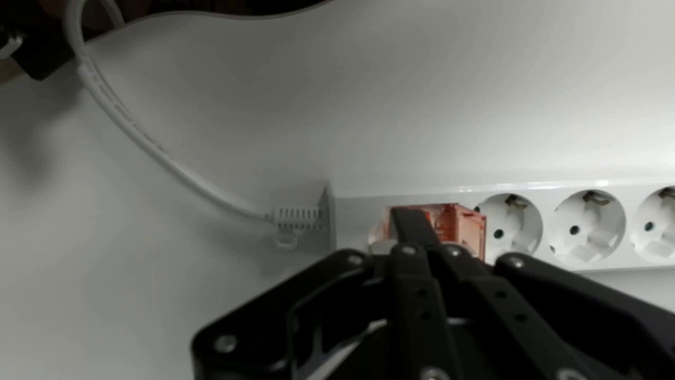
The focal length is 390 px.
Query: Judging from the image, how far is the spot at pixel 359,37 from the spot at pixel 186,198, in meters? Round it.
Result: My estimate is 0.13 m.
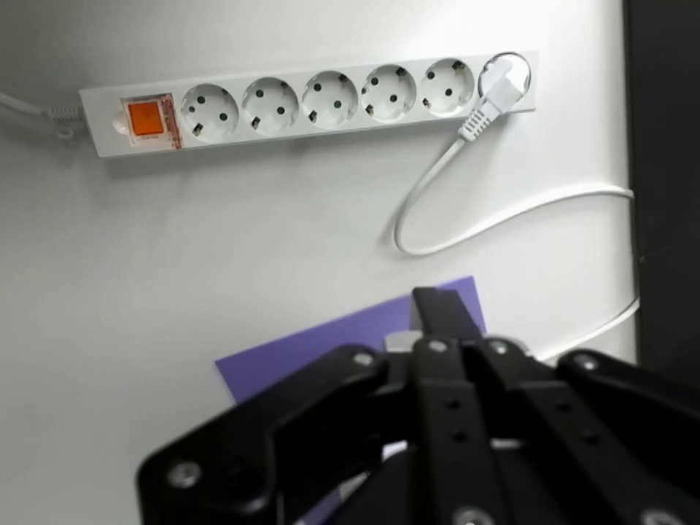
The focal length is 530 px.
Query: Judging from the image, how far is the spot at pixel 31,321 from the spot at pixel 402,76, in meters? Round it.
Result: My estimate is 0.38 m.
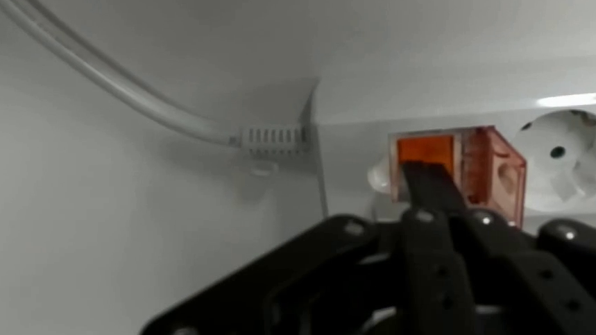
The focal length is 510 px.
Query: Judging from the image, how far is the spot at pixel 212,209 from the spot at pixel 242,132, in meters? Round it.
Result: My estimate is 0.06 m.
